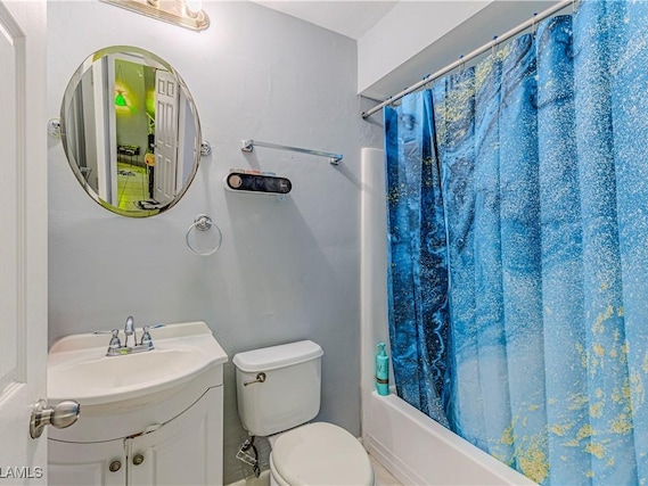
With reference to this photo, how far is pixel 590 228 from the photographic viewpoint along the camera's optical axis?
96 cm

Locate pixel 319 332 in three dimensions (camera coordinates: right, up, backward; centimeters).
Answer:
(-2, -47, -170)

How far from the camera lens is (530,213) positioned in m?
1.13

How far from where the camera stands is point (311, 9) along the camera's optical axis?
158cm

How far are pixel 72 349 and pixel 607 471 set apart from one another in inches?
69.7

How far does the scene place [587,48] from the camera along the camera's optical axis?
0.97 metres

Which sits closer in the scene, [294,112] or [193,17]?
[193,17]

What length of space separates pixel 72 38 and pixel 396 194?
1487 millimetres

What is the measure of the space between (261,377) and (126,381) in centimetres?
48

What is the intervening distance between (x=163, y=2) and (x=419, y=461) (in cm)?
227

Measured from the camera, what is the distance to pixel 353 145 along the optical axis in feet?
5.94

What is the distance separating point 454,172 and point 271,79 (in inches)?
38.0

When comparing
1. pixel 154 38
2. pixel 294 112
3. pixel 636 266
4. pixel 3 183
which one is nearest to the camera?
pixel 3 183

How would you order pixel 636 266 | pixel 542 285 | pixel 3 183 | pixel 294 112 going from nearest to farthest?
pixel 3 183, pixel 636 266, pixel 542 285, pixel 294 112

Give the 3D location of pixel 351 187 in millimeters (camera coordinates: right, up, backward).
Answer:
(151, 307, -1799)

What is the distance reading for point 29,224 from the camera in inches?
22.0

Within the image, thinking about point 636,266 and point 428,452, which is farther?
point 428,452

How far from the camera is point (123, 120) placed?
1.29 meters

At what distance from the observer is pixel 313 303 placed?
1679mm

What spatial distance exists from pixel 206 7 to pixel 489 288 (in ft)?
5.50

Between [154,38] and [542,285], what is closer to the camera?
[542,285]

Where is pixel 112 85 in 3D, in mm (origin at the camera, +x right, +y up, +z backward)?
(-815, 605, -1268)

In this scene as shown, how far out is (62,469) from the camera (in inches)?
36.3
